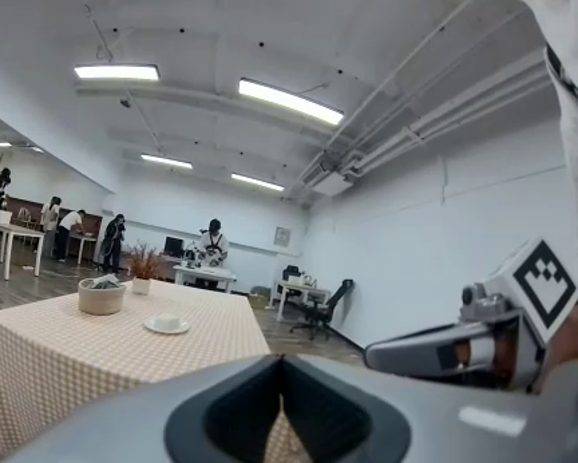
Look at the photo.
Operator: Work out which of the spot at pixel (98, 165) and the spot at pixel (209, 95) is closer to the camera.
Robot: The spot at pixel (209, 95).
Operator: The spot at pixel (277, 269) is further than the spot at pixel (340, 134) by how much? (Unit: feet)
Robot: Roughly 7.8 feet.
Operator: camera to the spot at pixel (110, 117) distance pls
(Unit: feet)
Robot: Roughly 10.3 feet.
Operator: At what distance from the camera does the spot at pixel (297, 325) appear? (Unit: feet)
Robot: Roughly 10.9 feet.
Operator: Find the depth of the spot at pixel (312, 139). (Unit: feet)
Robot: Roughly 11.1 feet.
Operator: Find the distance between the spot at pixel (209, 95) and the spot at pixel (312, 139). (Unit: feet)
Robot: Roughly 6.0 feet.
